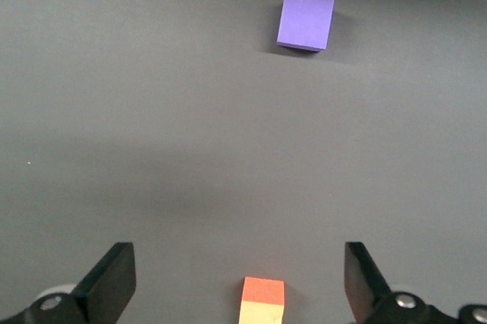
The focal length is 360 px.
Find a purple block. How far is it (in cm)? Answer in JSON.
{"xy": [305, 18], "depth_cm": 43.5}
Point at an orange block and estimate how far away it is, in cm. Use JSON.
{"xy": [263, 297], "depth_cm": 50.9}
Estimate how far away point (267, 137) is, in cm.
52.2
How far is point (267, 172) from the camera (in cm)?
53.0
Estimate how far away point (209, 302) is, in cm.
56.6
